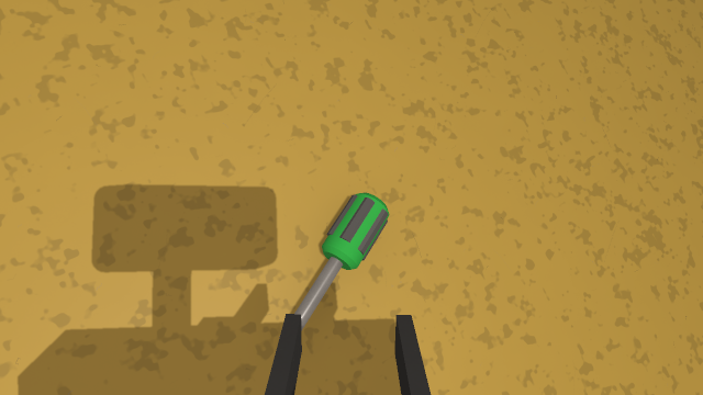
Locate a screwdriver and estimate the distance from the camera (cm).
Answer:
(346, 245), 27.2 cm

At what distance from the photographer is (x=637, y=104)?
16.03 inches

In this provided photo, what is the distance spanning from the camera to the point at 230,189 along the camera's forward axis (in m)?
0.286

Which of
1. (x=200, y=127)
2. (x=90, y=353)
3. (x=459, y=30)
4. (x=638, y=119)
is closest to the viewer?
(x=90, y=353)

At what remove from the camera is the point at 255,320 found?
0.891 feet

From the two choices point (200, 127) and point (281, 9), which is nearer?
point (200, 127)

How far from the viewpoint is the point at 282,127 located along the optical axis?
0.306 m

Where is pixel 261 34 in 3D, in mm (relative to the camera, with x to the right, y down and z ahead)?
(-61, -110, 318)

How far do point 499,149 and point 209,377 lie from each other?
0.822ft

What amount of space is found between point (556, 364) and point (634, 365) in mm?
68

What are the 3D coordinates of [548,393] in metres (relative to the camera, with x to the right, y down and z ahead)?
(0.132, 0.132, 0.315)

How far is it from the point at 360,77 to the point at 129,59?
15.0 cm

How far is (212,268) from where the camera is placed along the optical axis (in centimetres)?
27.2

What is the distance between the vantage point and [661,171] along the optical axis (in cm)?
39.6

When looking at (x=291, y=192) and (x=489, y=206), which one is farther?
(x=489, y=206)

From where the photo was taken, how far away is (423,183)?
326 millimetres

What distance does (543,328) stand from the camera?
0.326m

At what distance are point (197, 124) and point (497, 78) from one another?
9.01 inches
